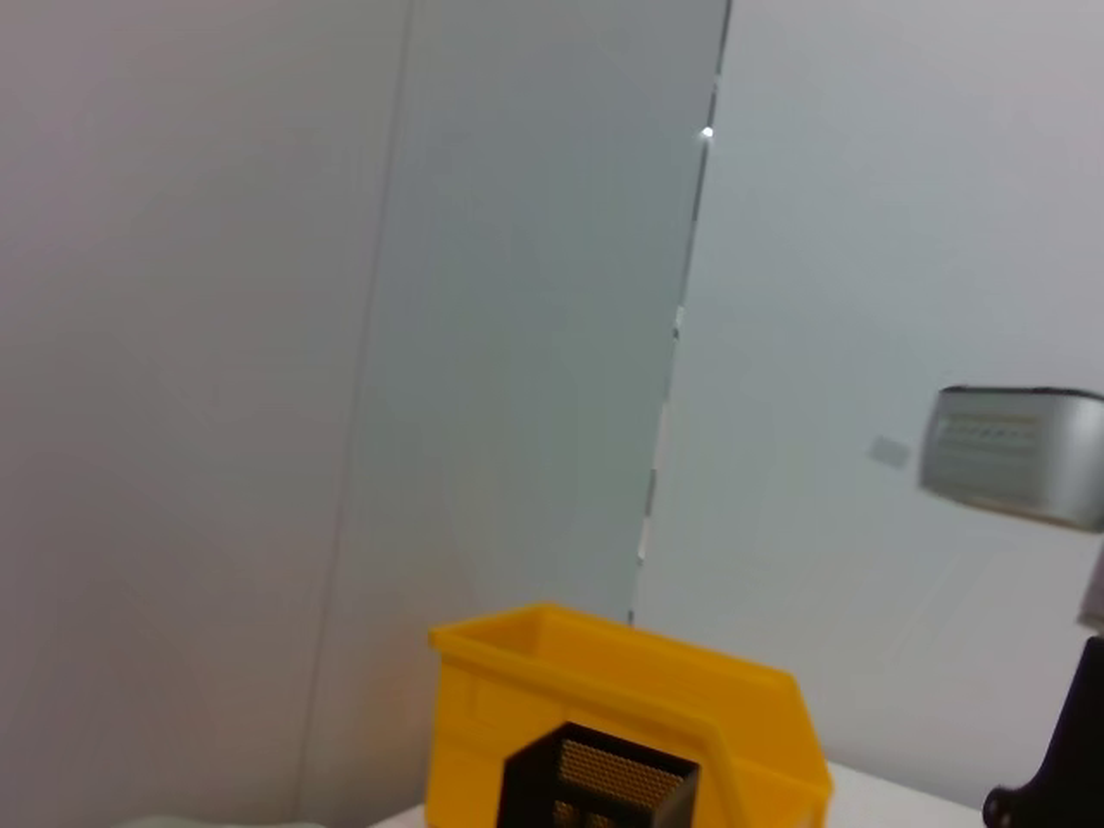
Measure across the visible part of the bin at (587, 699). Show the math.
True size ≈ 22.4 cm
Edges: (437, 715), (808, 715)
Size in the image = 808 − 437 = 371 px
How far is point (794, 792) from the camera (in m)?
0.64
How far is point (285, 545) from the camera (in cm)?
59.2
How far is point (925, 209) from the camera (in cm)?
86.6
